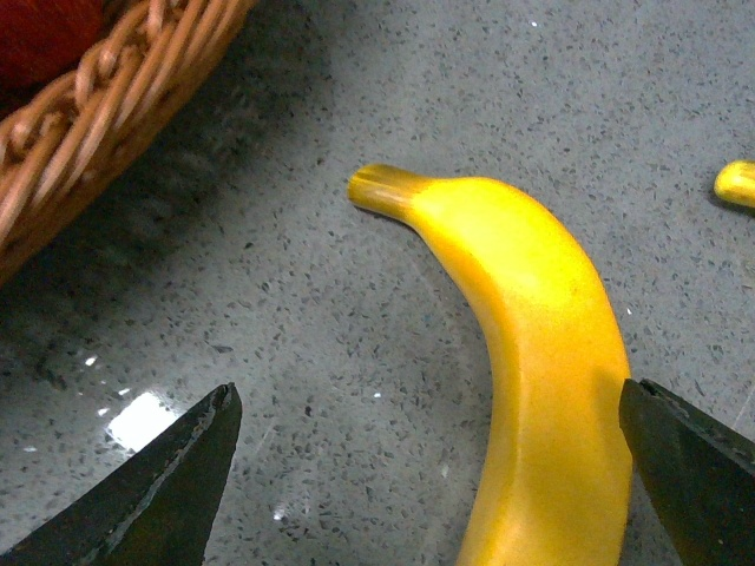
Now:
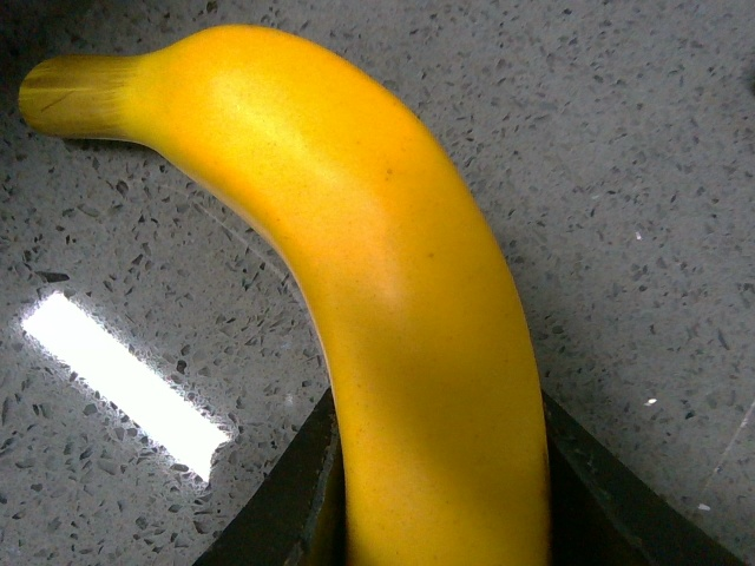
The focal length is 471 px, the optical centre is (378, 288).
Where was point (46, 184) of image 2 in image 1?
[214, 285]
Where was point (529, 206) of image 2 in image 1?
hidden
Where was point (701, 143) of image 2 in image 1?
[673, 240]
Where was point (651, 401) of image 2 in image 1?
hidden
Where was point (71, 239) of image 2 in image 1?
[231, 323]
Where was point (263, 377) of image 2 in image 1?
[363, 418]
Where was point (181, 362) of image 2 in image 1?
[306, 408]
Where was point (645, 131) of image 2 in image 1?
[630, 233]
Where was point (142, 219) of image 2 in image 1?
[277, 308]
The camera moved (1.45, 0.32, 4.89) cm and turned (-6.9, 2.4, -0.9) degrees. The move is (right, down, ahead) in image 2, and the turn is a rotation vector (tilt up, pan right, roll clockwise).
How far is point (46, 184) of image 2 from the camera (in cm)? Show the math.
In image 1: (214, 285)
Lens distortion: small
With the camera's turn undone = (214, 285) rotated by (6.9, -2.4, 0.9) degrees = (191, 225)
Parallax in x = 191 - 46 = 145 px
Pixels from centre = 191 - 378 = -187 px
Depth = (focal length × move right - pixels from centre × move ahead) / parallax = (471 × 1.45 - (-187) × 4.89) / 145 = (682.95 - (-914.43)) / 145 = 1597.38 / 145 = 11.0 cm
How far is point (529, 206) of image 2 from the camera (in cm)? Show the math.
In image 1: hidden, so can't triangulate
Depth ≈ 12.7 cm
